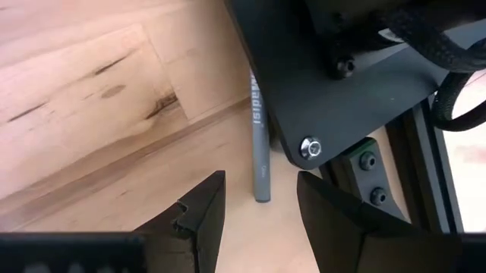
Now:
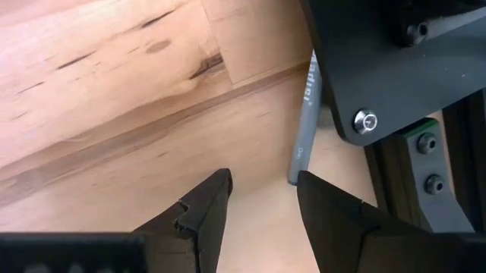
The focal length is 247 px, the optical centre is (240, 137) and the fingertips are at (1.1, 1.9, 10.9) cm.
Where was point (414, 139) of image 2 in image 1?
[356, 158]
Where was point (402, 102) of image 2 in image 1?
[341, 127]
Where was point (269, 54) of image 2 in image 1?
[221, 89]
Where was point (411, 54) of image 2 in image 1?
[344, 85]
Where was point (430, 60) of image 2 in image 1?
[361, 89]
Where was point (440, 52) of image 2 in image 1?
[369, 82]
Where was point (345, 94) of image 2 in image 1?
[289, 123]
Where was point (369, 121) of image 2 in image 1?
[314, 148]
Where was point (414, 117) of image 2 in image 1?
[353, 139]
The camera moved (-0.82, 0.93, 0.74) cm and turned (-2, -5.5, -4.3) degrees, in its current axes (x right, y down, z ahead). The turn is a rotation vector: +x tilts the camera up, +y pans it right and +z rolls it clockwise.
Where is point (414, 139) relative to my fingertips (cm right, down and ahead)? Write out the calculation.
Match in image 1: (356, 158)
Lens distortion: small
Corrected for the turn = (356, 158) rotated by (2, 5.5, 4.3) degrees = (384, 160)
Shift in x = 384 - 414 = -30 px
Pixels from centre = 384 - 240 = 144 px
Depth = (focal length · move right - pixels from centre · move ahead) / shift = (247 · (-0.82) - 144 · 0.74) / (-30) = (-202.54 - 106.56) / (-30) = -309.1 / (-30) = 10.3 cm
Right of the camera = (x - centre x) · depth / focal length = (414 - 240) · 10.3 / 247 = 7.3 cm
Down from the camera = (y - centre y) · depth / focal length = (139 - 137) · 10.3 / 247 = 0.1 cm
From the fingertips = (right, down, depth) - fingertips = (7.3, 0.1, 10.3) - (1.1, 1.9, 10.9) = (6.2, -1.8, -0.6) cm
Is that point where the fingertips would close? no
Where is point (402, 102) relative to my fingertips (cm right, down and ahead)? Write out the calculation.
Match in image 1: (341, 127)
Lens distortion: small
Corrected for the turn = (341, 127) rotated by (2, 5.5, 4.3) degrees = (371, 127)
Shift in x = 371 - 402 = -31 px
Pixels from centre = 371 - 240 = 131 px
Depth = (focal length · move right - pixels from centre · move ahead) / shift = (247 · (-0.82) - 131 · 0.74) / (-31) = (-202.54 - 96.94) / (-31) = -299.48 / (-31) = 9.7 cm
Right of the camera = (x - centre x) · depth / focal length = (402 - 240) · 9.7 / 247 = 6.4 cm
Down from the camera = (y - centre y) · depth / focal length = (102 - 137) · 9.7 / 247 = -1.4 cm
From the fingertips = (right, down, depth) - fingertips = (6.4, -1.4, 9.7) - (1.1, 1.9, 10.9) = (5.3, -3.3, -1.2) cm
Is that point where the fingertips would close? no
